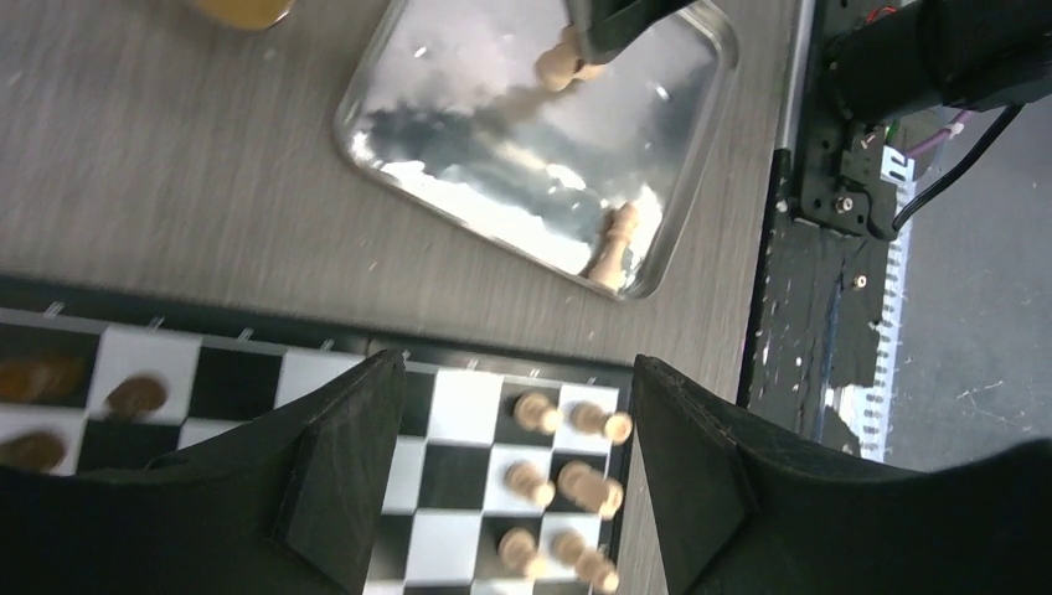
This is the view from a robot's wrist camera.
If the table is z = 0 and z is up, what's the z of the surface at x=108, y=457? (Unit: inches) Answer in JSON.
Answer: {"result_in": 0.7}
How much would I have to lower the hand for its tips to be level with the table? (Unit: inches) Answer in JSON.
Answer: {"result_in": 4.7}
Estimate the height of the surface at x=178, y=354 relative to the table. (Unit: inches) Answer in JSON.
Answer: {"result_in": 0.6}
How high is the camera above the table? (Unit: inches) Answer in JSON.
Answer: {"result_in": 10.2}
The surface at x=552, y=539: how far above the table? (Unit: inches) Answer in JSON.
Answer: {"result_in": 0.6}
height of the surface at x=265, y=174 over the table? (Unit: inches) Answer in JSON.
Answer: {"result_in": 0.0}
